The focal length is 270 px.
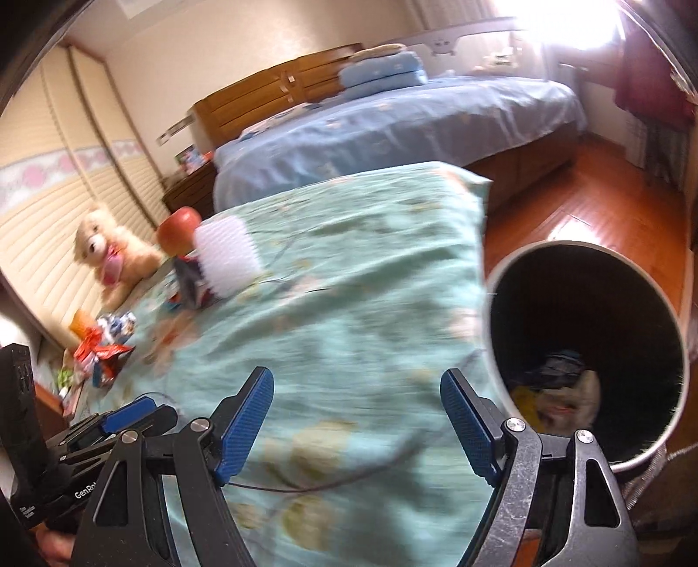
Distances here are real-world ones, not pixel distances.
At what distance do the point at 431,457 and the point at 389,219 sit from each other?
0.691 feet

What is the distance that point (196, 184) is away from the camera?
5.777 ft

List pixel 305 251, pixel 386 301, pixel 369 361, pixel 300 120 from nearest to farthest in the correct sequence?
1. pixel 369 361
2. pixel 386 301
3. pixel 305 251
4. pixel 300 120

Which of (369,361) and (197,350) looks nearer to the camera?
(369,361)

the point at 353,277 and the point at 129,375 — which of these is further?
the point at 129,375

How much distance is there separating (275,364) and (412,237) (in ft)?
0.496

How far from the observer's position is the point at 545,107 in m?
0.688

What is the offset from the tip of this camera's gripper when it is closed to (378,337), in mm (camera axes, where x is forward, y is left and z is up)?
(41, -14, 13)

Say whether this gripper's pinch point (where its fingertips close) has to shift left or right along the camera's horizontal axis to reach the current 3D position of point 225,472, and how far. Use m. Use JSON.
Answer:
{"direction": "left", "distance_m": 0.039}

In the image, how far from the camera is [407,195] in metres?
0.278

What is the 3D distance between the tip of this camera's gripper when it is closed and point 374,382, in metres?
0.023

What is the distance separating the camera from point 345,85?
4.341 feet

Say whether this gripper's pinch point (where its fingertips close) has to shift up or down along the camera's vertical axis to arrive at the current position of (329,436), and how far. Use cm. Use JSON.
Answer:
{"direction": "down", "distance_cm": 3.8}

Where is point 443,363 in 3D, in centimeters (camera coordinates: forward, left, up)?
(13.6, -4.7, -3.4)

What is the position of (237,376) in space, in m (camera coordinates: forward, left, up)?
(0.183, 0.088, -0.057)

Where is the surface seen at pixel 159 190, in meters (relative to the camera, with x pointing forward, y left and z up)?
(1.715, 1.667, 0.933)

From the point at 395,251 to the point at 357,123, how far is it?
500 millimetres

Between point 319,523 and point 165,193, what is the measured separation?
2450mm

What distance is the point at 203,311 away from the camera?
0.260 meters

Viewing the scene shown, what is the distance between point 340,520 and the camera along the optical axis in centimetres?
9.7

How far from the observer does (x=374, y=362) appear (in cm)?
15.8

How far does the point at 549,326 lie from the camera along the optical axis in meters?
0.232

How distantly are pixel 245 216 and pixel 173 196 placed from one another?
1969 mm

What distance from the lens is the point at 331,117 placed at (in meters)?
0.574

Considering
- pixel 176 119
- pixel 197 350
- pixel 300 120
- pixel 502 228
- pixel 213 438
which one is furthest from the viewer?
pixel 176 119

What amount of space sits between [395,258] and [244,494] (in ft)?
0.641

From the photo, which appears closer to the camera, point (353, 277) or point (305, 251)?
point (353, 277)
